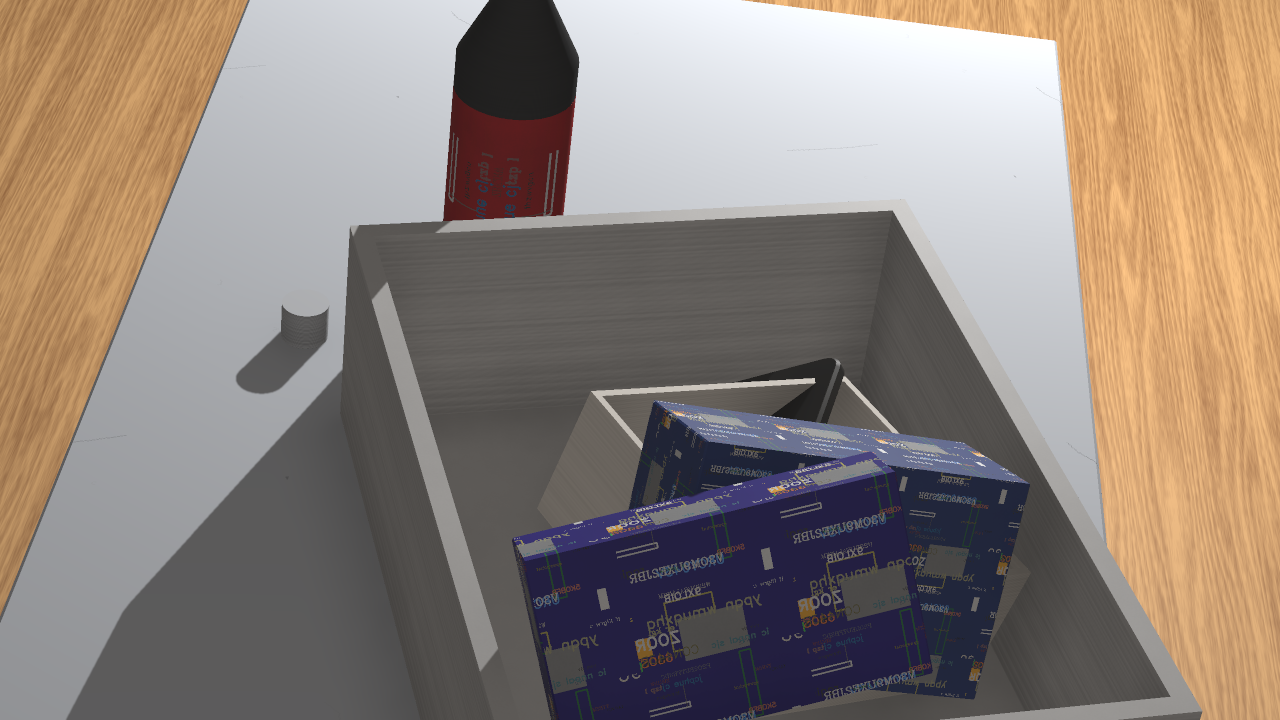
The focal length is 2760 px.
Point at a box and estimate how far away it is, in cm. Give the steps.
Pixel: (728, 599)
Opposite edges: (536, 651), (911, 561)
Size in the image = sqrt((911 - 536)**2 + (651 - 561)**2) = 386 px
True size ~ 16.2 cm
Depth = focal length * true size / size in the image = 2760 * 16.2 / 386 = 115.8 cm
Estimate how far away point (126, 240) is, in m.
2.711
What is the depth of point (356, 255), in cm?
138.9
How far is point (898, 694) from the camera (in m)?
1.309
